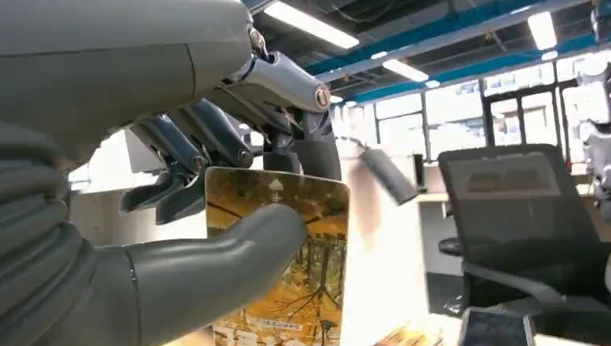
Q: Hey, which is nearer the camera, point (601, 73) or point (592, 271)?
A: point (592, 271)
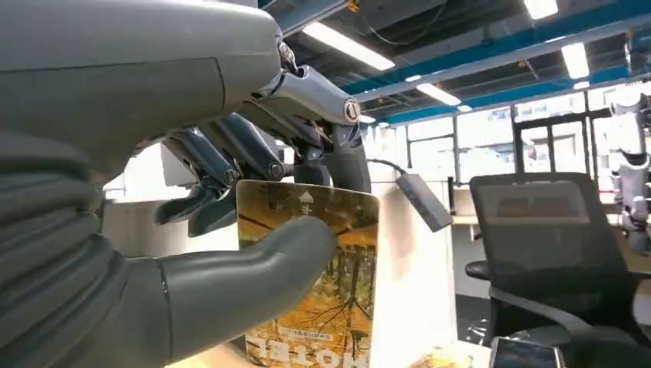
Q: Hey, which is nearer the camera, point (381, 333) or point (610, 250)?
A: point (381, 333)
